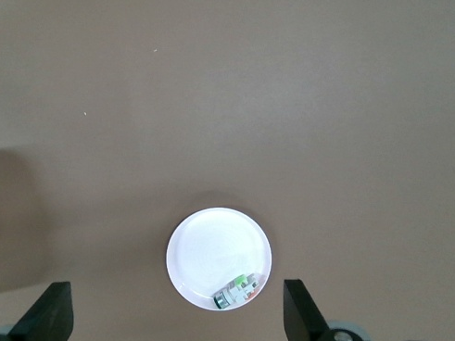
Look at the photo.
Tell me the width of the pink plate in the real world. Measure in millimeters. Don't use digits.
One hundred eighty-four millimetres
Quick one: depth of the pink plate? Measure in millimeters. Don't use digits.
Six hundred thirty-seven millimetres
